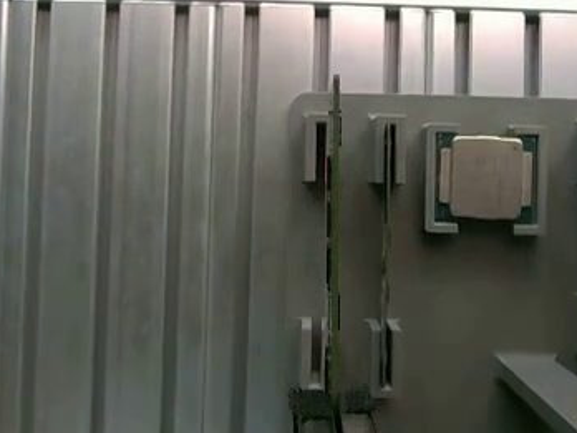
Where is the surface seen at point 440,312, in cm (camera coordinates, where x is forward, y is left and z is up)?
(36.2, -8.3, -5.2)

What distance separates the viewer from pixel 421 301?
361 mm

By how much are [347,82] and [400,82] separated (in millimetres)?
30

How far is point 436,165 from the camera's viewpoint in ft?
1.146

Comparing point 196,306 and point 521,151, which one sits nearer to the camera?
point 521,151

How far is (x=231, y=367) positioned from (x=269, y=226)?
0.081m

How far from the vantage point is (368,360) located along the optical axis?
1.151 ft

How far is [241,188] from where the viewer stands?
368 millimetres

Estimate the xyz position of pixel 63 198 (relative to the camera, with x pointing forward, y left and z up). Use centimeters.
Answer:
(37.0, 12.6, 1.1)

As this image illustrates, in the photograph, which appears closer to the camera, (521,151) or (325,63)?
(521,151)

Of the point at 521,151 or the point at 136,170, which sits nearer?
the point at 521,151

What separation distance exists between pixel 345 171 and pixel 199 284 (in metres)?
0.103

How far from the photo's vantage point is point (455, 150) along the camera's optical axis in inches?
13.54

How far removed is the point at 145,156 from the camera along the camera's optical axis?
368 mm

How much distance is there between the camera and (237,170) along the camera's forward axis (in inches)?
14.47

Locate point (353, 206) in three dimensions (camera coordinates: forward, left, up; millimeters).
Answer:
(361, -36, 6)

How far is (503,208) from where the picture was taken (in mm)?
344

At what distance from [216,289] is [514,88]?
0.664 feet

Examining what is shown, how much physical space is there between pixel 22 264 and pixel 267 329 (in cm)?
14.3

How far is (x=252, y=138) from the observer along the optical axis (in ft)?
1.205

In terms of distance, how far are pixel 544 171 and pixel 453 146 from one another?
0.167 ft
